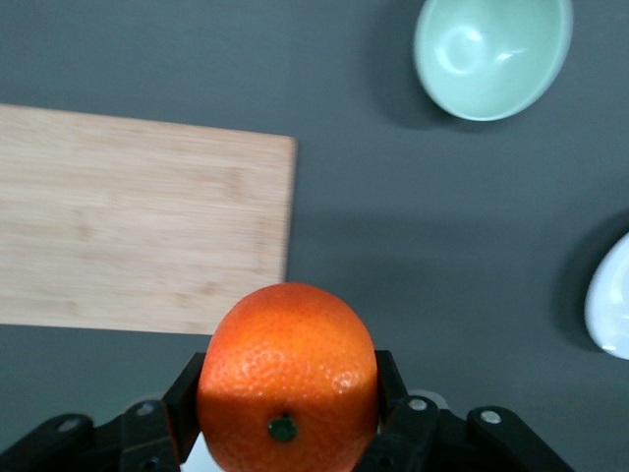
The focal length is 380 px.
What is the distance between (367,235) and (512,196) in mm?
176

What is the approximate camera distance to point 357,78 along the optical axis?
14.99 inches

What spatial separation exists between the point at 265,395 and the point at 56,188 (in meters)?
0.37

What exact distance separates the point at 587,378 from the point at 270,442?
611 millimetres

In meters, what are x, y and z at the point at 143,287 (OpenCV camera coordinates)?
(-0.195, 0.053, 0.426)

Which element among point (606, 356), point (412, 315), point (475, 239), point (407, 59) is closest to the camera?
point (407, 59)

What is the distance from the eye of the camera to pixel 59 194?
1.249 feet

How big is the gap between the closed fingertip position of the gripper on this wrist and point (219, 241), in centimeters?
27.4

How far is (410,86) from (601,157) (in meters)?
0.25

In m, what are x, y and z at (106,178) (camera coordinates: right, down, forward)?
(-0.211, -0.062, 0.379)

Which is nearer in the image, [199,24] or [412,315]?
[199,24]

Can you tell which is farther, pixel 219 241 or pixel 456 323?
pixel 456 323

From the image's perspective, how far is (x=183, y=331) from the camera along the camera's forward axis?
1.479 feet

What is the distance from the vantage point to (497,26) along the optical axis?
1.200ft

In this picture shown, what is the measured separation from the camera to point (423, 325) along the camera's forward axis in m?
0.49

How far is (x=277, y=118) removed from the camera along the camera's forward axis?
1.271 feet

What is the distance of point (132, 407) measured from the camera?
0.11m

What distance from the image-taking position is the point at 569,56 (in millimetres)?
393

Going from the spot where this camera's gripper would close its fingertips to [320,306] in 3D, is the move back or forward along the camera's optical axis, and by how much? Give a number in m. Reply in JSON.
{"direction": "back", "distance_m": 0.025}

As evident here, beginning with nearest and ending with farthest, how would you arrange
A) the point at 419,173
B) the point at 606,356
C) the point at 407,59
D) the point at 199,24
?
the point at 199,24 < the point at 407,59 < the point at 419,173 < the point at 606,356

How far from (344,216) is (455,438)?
0.34 metres

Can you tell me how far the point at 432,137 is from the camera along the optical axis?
409 millimetres

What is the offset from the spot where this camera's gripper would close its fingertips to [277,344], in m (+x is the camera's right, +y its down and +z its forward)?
(-0.003, -0.028, -0.040)

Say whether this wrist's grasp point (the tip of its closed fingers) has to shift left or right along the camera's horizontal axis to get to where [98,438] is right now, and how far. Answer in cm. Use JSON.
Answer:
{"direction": "left", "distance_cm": 5.1}

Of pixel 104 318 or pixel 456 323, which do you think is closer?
pixel 104 318

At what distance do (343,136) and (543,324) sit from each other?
37.2cm

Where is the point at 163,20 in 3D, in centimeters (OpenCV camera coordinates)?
(-14.2, -20.3, 34.8)
